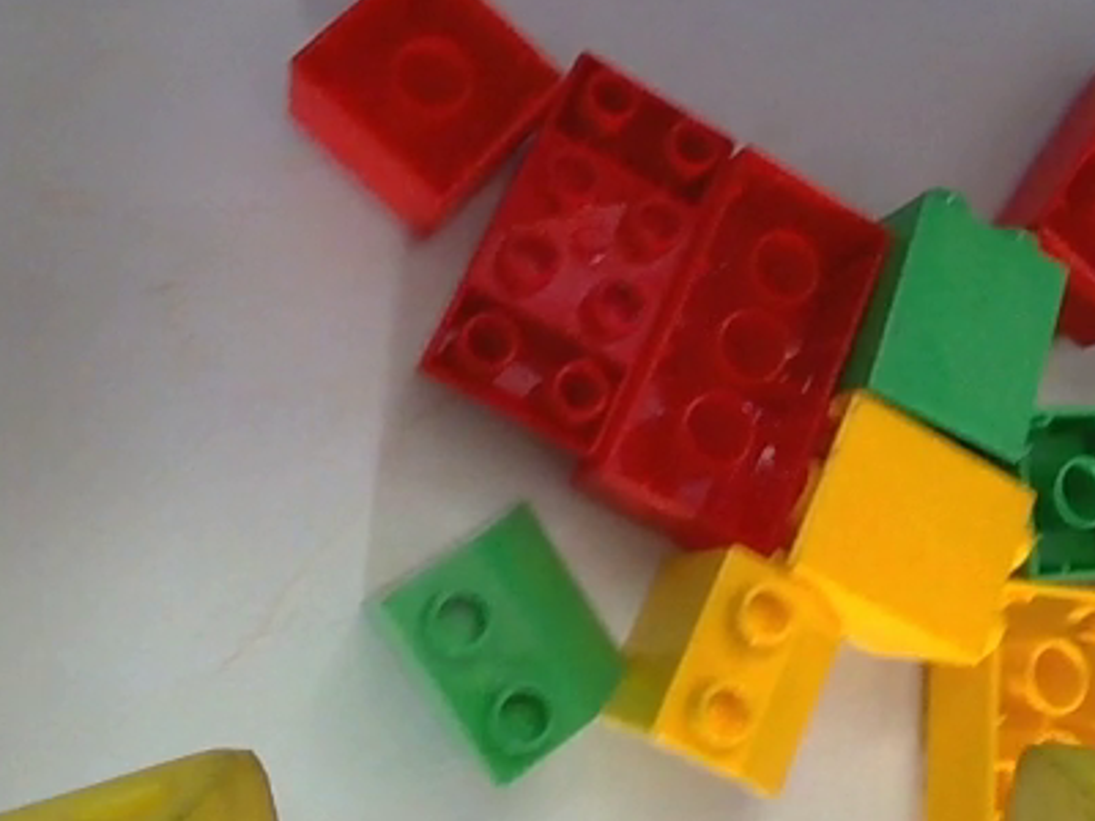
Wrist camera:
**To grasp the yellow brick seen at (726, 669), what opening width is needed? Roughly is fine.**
3 centimetres

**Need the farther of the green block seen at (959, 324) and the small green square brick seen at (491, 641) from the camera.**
the green block

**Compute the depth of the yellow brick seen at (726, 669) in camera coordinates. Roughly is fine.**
16 centimetres

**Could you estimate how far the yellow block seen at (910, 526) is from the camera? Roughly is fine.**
17 centimetres

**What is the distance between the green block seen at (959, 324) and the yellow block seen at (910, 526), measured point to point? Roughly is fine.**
4 centimetres

